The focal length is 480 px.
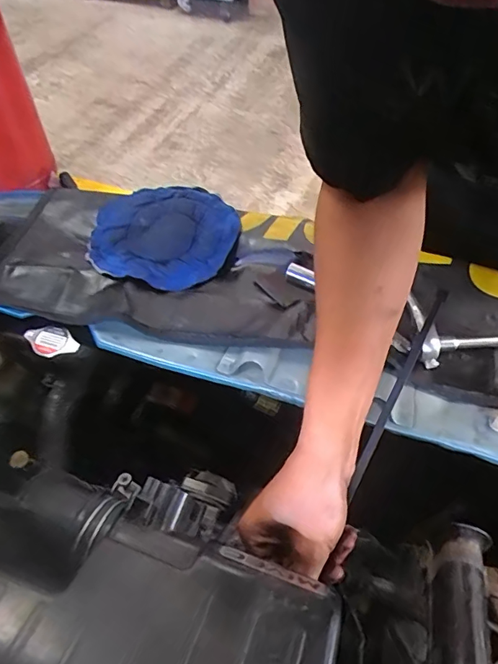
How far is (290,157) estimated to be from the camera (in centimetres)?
195.4

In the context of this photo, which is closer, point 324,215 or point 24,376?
point 324,215

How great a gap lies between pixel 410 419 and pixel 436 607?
6.06 inches

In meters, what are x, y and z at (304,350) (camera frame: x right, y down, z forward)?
(0.057, 0.020, 0.494)

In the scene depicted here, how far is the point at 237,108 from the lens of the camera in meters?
2.20

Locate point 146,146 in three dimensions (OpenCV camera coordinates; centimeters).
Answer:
(-44.4, -80.7, 206.1)

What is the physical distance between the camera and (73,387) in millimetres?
563

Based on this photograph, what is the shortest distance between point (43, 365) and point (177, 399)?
19.7cm

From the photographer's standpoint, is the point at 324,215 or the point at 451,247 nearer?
the point at 324,215

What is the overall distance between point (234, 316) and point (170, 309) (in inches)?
2.85

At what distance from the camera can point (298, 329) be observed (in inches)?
19.98

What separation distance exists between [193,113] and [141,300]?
1.99m

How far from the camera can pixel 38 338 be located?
51.0cm

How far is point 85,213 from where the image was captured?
0.65 m

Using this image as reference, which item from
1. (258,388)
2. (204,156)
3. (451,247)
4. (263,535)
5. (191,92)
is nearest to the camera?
(263,535)

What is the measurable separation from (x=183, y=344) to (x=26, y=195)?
0.35 metres

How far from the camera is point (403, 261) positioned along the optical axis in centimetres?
38.6

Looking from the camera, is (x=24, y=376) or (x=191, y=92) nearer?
(x=24, y=376)

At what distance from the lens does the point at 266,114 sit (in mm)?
2201

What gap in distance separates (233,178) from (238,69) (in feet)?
2.79

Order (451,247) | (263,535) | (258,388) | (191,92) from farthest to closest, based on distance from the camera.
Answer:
(191,92) > (451,247) > (258,388) > (263,535)

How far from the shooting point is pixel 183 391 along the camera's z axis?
59.2cm

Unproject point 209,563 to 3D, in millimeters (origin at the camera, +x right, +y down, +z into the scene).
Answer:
(-27, 156, 323)
